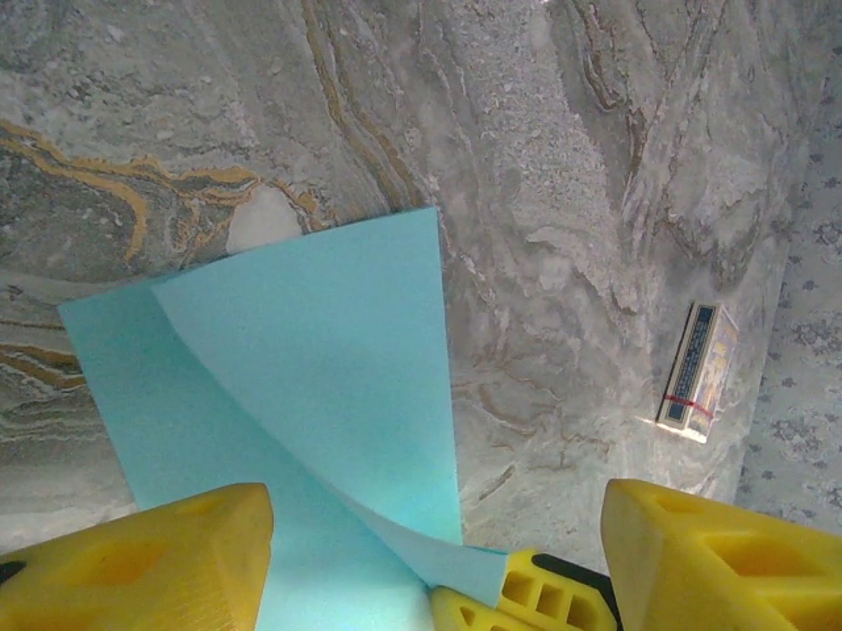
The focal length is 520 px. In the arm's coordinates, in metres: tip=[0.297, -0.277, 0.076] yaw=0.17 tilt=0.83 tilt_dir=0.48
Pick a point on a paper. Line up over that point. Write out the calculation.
Paper: at (284, 364)
Going straight down, the gripper lands at: (266, 416)
Offset right in the image: about 0.006 m
Offset up in the image: about 0.013 m
Image right, in the arm's axes = (cos(yaw), sin(yaw)) = (cos(0.17), sin(0.17)) = (0.986, 0.169)
Image up, in the arm's axes = (-sin(yaw), cos(yaw)) = (-0.169, 0.986)
Move = offset right * image right + offset up * image up = 0.006 * (0.986, 0.169) + 0.013 * (-0.169, 0.986) = (0.004, 0.014) m
New position = tip + move = (0.297, -0.277) + (0.004, 0.014) = (0.301, -0.263) m
Length of the move = sqrt(0.004^2 + 0.014^2) = 0.015 m
Lined up to begin with (within 0.02 m)? 0.015 < 0.02, so yes
